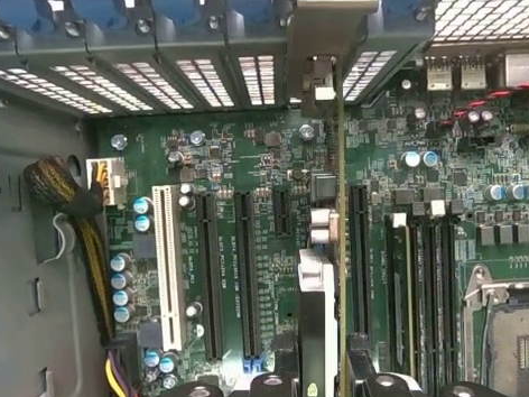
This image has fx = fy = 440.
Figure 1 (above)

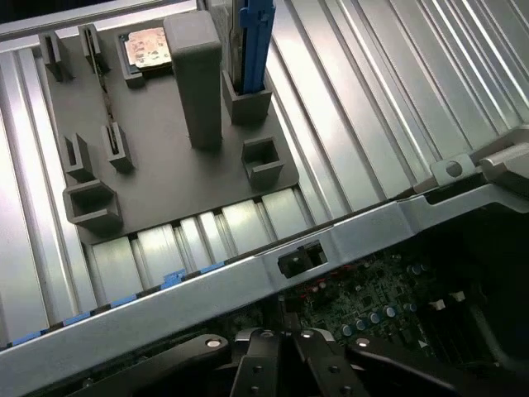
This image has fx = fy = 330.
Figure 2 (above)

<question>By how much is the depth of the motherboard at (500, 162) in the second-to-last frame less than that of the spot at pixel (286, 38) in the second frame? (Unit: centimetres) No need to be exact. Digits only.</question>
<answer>14</answer>
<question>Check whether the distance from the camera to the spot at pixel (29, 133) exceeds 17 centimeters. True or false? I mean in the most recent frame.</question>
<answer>true</answer>
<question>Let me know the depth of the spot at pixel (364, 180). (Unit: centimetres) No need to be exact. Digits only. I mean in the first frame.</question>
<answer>24</answer>
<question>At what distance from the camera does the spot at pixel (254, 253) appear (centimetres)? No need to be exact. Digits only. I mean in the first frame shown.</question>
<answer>24</answer>
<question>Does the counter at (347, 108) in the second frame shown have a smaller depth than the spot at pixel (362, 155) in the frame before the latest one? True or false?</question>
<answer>false</answer>
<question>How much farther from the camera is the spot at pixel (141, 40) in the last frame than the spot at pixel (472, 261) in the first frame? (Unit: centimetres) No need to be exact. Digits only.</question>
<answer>9</answer>
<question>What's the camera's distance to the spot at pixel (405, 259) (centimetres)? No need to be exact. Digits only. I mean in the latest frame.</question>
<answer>29</answer>
